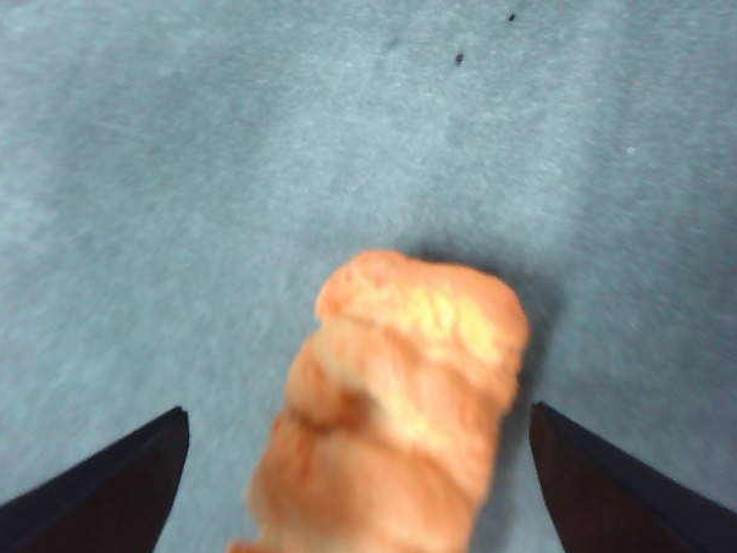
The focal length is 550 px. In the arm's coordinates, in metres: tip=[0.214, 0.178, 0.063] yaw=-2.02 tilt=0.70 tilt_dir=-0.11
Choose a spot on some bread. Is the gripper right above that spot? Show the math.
Bread: at (397, 415)
Going straight down, the gripper lands at: (370, 424)
Gap right in the image ≈ 0.006 m
Gap up in the image ≈ 0.002 m
Image right, in the arm's axes = (cos(yaw), sin(yaw)) = (cos(-2.02), sin(-2.02)) = (-0.434, -0.901)
Image up, in the arm's axes = (-sin(yaw), cos(yaw)) = (0.901, -0.434)
Move = gap right × image right + gap up × image up = 0.006 × (-0.434, -0.901) + 0.002 × (0.901, -0.434) = (-0.001, -0.006) m
Target = tip + move = (0.214, 0.178) + (-0.001, -0.006) = (0.213, 0.172) m
Distance to move = √((-0.001)² + (-0.006)²) = 0.006 m
Lined up (within 0.02 m)? 0.006 < 0.02, so yes
